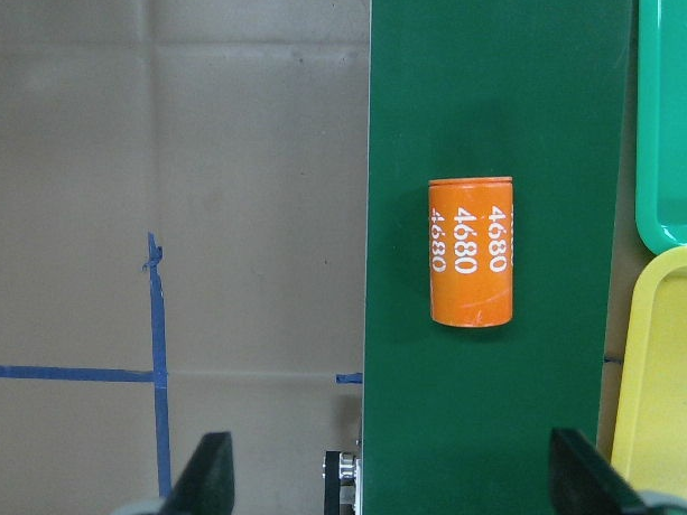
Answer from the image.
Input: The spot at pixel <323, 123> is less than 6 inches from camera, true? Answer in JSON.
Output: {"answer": false}
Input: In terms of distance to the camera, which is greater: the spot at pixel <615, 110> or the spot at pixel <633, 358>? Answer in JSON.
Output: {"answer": "spot at pixel <633, 358>"}
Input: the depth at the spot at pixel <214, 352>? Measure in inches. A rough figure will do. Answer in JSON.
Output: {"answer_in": 16}
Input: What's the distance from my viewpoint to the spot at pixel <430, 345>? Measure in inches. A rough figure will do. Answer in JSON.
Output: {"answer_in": 13}
